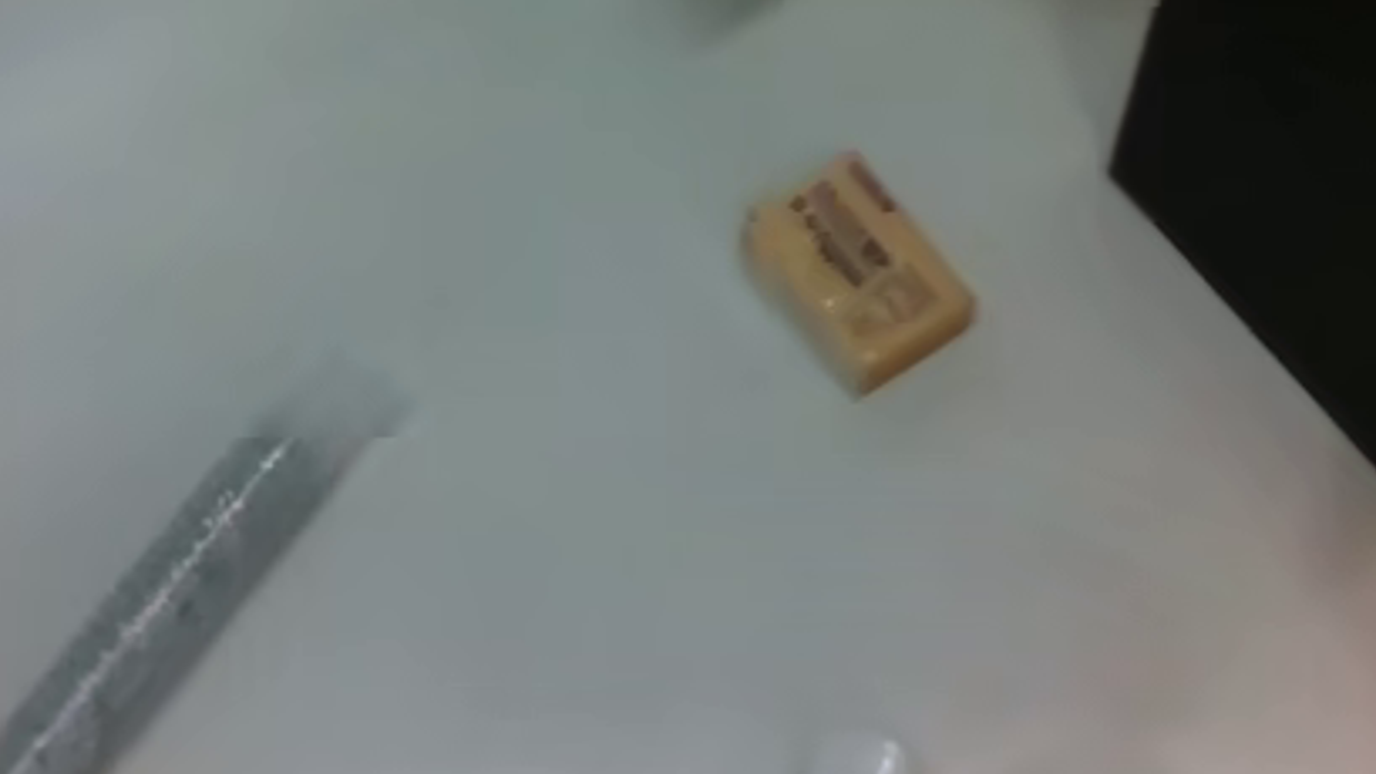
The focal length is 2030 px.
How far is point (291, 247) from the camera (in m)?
0.331
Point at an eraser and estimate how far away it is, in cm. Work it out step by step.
Pixel: (839, 254)
Endpoints: (788, 192), (924, 359)
Size in the image = sqrt((924 - 788)^2 + (359 - 192)^2) = 215 px
Actual size: about 3.3 cm
Depth = focal length * actual size / size in the image = 2030 * 3.3 / 215 = 31.2 cm
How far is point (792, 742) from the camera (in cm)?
28.7
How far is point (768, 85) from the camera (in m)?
0.339
